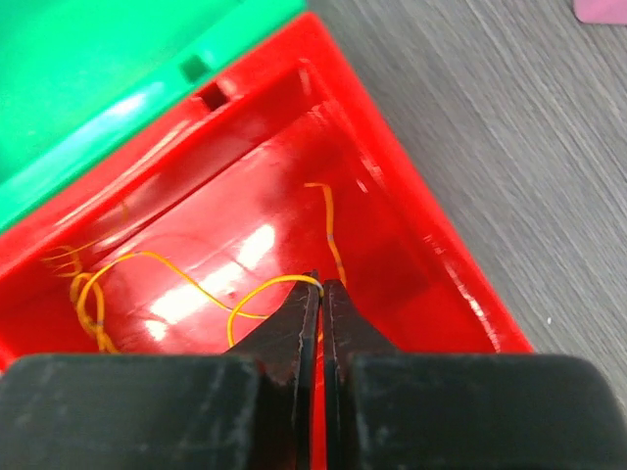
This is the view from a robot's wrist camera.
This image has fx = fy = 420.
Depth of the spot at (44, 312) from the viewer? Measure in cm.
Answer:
18.4
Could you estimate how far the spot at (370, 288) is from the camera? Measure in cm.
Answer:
19.9
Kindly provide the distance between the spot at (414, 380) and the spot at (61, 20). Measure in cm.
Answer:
22.0
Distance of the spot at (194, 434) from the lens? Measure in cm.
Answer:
3.1
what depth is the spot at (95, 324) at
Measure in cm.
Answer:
19.6
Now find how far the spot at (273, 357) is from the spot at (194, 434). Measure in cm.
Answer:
4.7
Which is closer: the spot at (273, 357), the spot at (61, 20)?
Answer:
spot at (273, 357)
